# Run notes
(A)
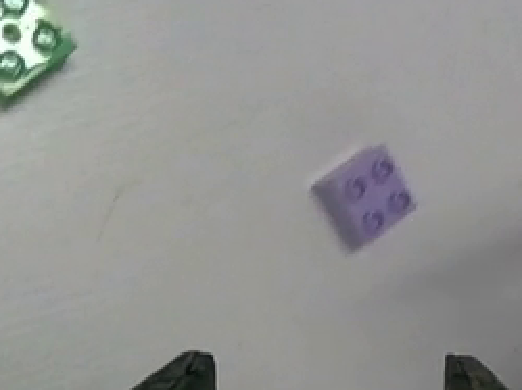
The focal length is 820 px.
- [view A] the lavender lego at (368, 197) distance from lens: 35.0 centimetres
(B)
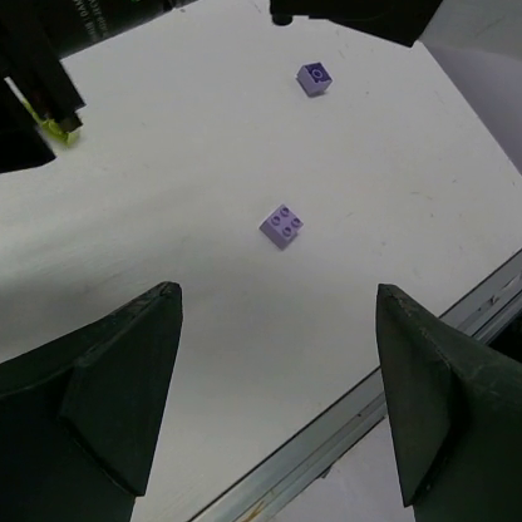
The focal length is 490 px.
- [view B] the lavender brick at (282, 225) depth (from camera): 51.1 centimetres
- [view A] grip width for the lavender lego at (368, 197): 3.7 centimetres
